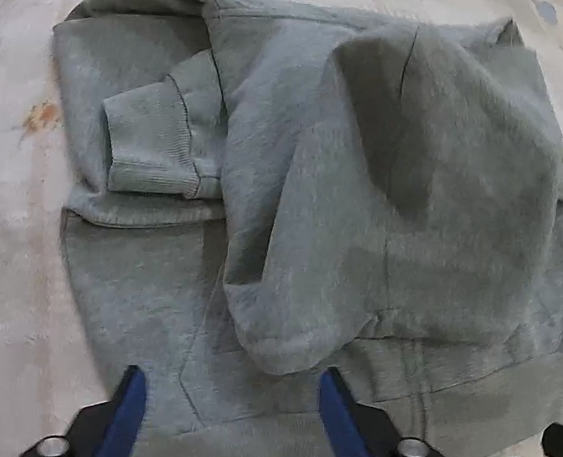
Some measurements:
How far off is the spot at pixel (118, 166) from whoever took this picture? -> approximately 248 millimeters
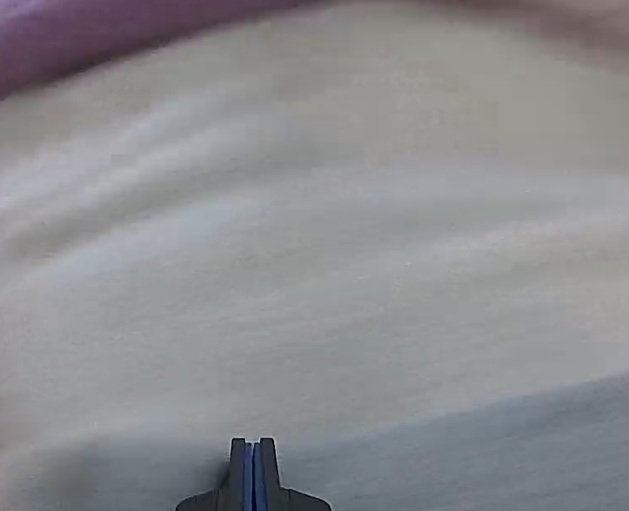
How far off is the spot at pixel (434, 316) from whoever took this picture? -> approximately 135 millimeters
